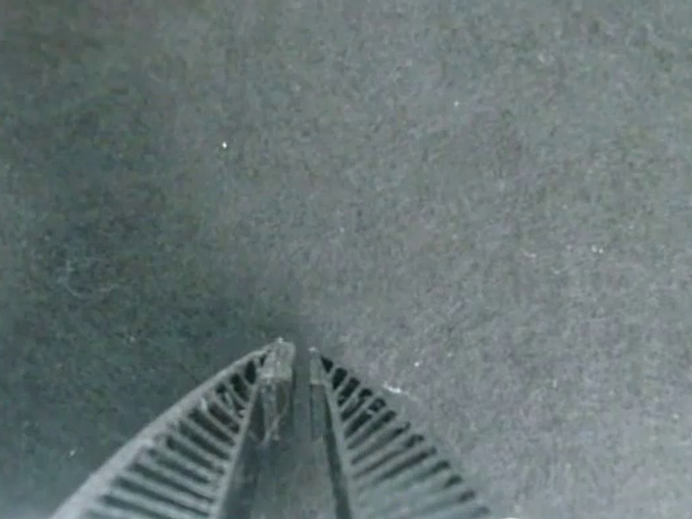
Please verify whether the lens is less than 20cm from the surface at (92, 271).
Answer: yes
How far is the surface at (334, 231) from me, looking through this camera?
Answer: It's about 15cm away.
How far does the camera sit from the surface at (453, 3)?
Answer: I'd estimate 16cm.
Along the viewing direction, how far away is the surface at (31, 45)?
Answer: 15cm, roughly.
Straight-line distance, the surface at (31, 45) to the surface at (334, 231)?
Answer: Just about 9cm.
